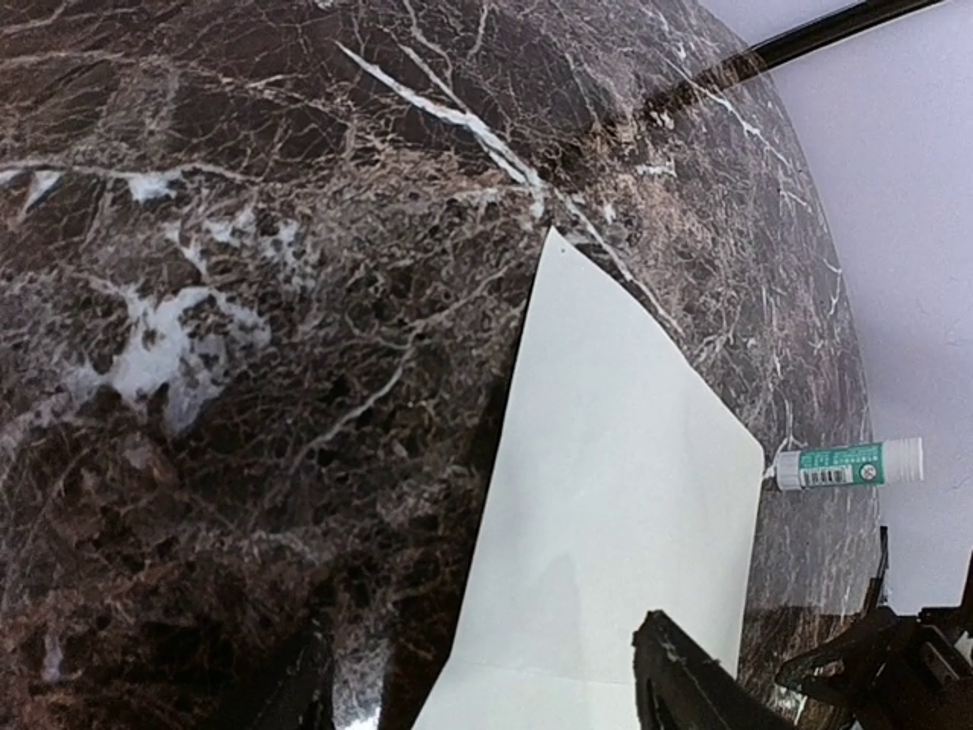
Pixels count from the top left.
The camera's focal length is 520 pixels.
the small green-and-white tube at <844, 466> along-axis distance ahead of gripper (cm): 12.9
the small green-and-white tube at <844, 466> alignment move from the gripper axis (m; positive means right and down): [0.199, 0.056]
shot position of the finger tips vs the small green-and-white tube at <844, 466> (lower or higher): lower
